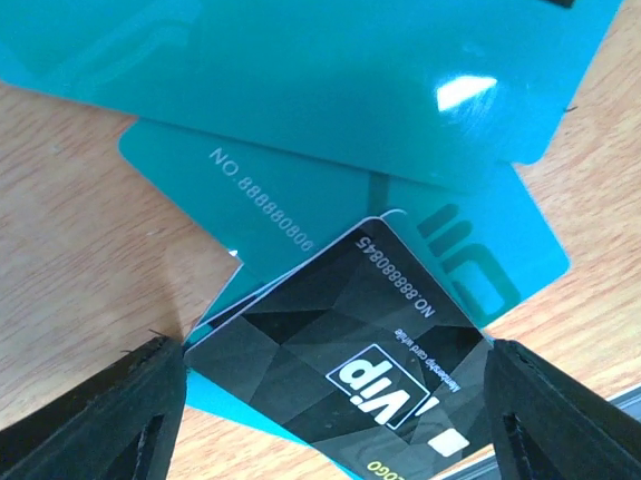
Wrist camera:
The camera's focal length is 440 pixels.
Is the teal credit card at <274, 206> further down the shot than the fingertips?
No.

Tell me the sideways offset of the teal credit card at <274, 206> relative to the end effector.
Probably 0.5 inches left.

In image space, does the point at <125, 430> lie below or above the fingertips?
The point at <125, 430> appears below the fingertips in the camera image.

